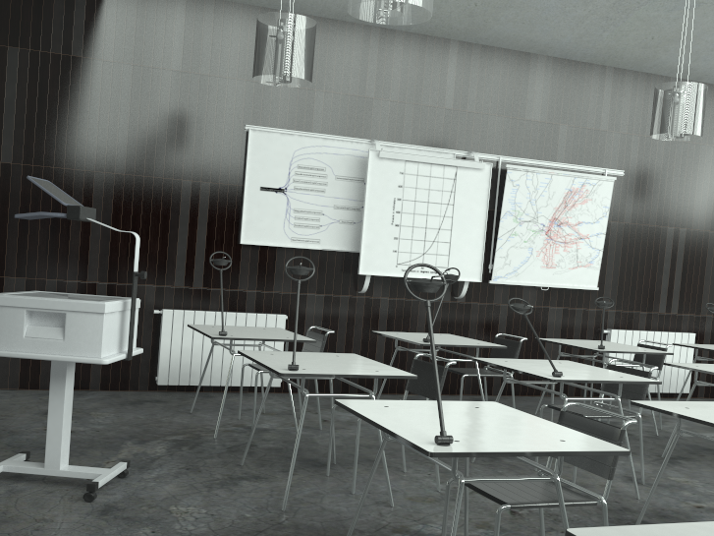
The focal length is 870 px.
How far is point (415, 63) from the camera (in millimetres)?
7898

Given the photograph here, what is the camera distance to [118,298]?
4307 mm

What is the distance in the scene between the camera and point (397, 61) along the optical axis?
7835 millimetres

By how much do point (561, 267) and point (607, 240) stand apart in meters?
0.65

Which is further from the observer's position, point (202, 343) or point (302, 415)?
point (202, 343)

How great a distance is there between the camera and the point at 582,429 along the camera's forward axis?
3246 millimetres

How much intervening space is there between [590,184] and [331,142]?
259cm

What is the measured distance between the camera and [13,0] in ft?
22.1

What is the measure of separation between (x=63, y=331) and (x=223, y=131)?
3636 millimetres

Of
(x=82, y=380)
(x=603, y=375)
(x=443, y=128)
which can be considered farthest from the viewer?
(x=443, y=128)

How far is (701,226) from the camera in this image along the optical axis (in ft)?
29.7

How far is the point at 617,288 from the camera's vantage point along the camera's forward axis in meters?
8.71

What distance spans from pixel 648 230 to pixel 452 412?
623cm

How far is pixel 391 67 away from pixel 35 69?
2986mm

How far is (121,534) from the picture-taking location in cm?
356

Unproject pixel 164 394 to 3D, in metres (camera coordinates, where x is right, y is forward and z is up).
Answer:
(-1.57, 7.04, -1.03)

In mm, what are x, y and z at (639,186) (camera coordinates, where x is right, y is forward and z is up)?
(2826, 8762, 812)

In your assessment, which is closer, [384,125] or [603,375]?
[603,375]

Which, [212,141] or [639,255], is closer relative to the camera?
[212,141]

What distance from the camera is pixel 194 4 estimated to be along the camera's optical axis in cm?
722

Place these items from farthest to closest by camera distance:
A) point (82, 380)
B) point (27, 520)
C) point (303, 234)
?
point (303, 234), point (82, 380), point (27, 520)

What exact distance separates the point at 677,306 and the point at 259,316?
4.43 metres

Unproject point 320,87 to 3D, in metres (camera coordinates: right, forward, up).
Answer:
(-0.31, 7.59, 1.56)
